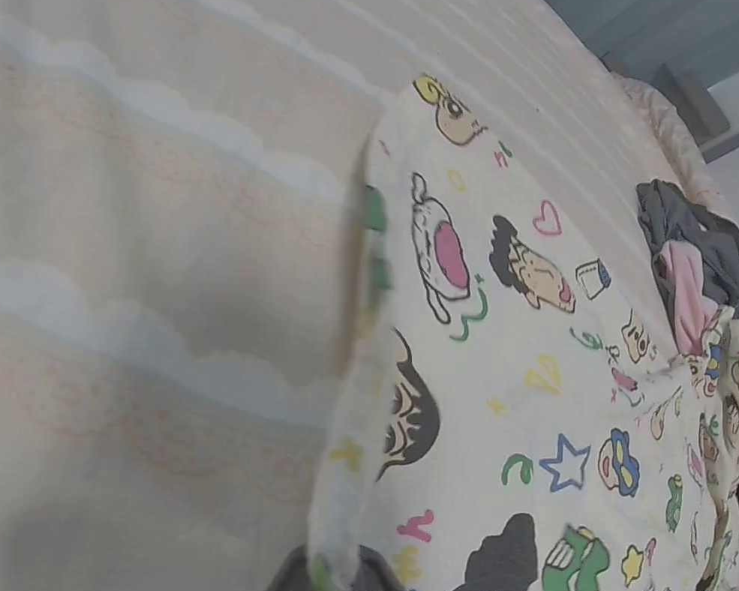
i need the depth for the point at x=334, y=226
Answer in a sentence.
From where the picture was taken, the point at x=334, y=226 is about 12.9 centimetres away.
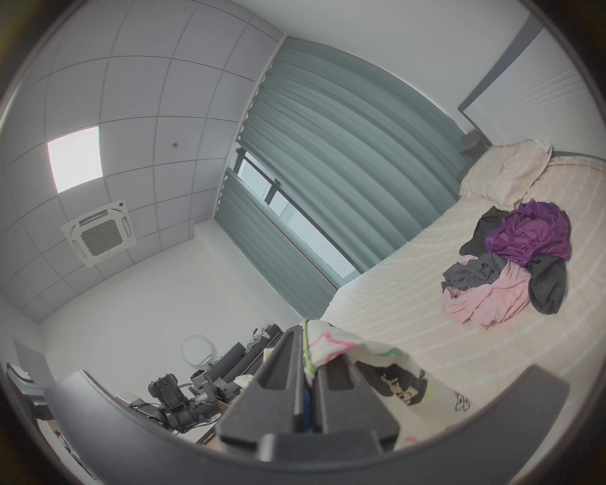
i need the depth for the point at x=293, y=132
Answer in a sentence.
From where the picture was taken, the point at x=293, y=132 is about 166.3 centimetres away.
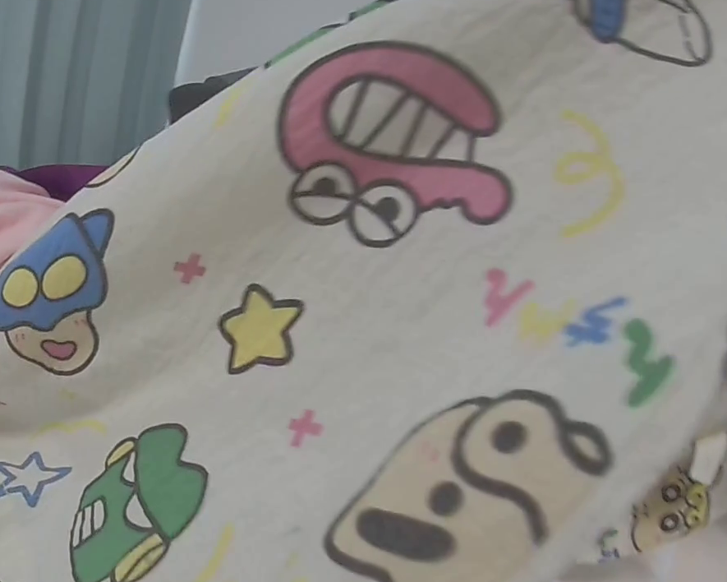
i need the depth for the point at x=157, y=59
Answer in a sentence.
From where the picture was taken, the point at x=157, y=59 is about 137.3 centimetres away.
